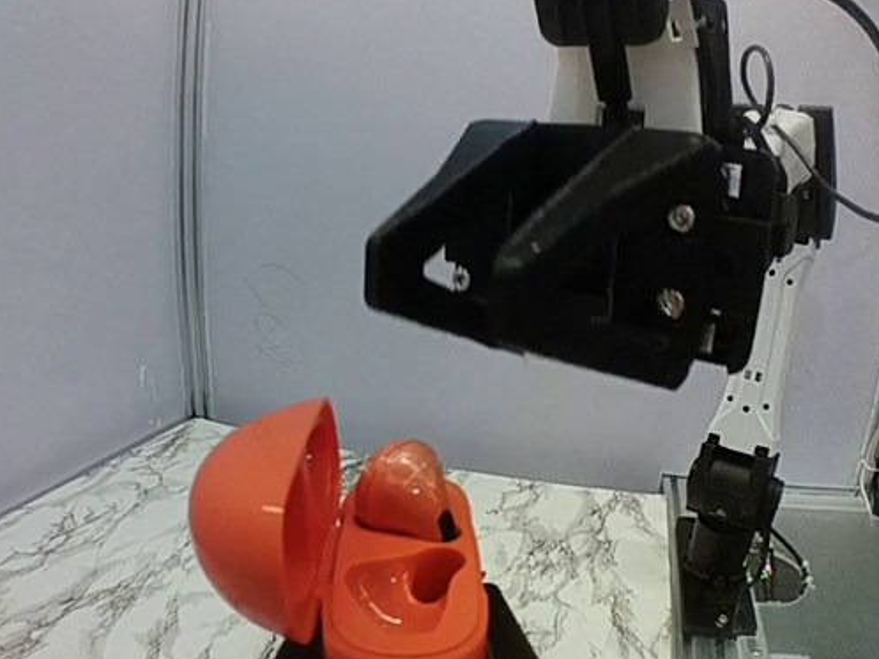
(1) Which of the two gets the smaller horizontal pixel coordinate, the lid or the earbud seen at (402,490)?
Solution: The lid
(2) Reading the image from right to left, which do you come to first, the lid or the earbud seen at (402,490)?
Solution: The earbud
